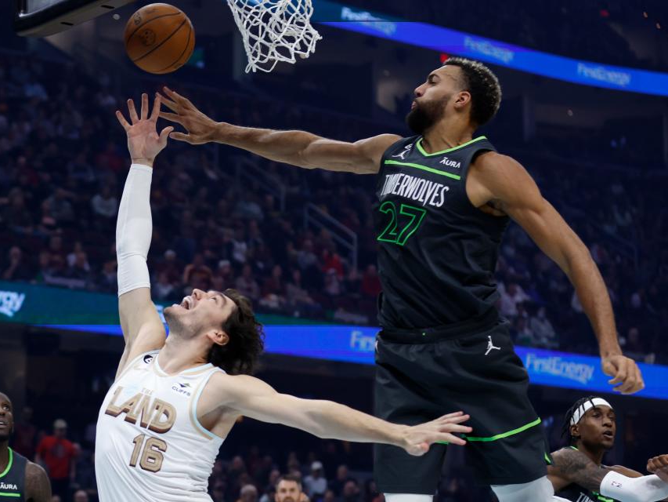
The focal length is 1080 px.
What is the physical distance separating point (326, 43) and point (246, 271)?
9597mm

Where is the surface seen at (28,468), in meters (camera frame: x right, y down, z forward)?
(-1.78, 1.27, 6.29)

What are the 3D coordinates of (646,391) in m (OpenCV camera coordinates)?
(5.22, 2.34, 18.17)

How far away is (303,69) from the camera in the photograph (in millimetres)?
22854

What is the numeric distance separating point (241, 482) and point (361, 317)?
122 inches

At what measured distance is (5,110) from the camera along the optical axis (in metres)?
16.0

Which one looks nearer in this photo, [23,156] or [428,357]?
[428,357]

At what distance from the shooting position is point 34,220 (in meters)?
14.1

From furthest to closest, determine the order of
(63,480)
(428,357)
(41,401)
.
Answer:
(41,401), (63,480), (428,357)

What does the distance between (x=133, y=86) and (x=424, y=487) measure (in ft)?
54.1

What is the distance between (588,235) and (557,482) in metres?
16.2

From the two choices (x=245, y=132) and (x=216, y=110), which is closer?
(x=245, y=132)

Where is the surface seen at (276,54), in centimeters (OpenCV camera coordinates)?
(-25, -86, 475)

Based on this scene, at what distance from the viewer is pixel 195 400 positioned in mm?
3558

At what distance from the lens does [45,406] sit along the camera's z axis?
1505 centimetres

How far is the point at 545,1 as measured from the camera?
2543 cm

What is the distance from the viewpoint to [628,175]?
78.2 ft

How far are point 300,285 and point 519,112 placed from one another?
10.6 meters

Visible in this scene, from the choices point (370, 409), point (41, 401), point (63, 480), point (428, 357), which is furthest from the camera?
point (370, 409)

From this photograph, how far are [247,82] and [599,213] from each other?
763cm

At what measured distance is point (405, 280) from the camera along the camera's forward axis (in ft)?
12.0

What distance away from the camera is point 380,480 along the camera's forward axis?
3.61m
